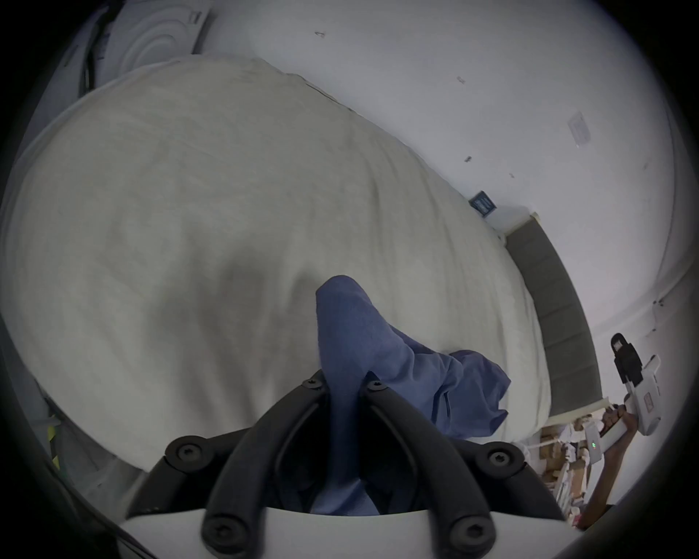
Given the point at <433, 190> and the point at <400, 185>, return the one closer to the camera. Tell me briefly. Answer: I'd say the point at <400, 185>.
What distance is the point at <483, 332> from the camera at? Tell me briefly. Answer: Roughly 16.4 in.
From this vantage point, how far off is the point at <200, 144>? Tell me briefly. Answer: Maybe 7.8 in.
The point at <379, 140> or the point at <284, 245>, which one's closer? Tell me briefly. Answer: Going with the point at <284, 245>.
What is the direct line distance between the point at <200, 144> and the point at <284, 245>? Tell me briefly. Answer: They're about 8.2 in apart.
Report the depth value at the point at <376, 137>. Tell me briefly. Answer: That's 24.5 in.
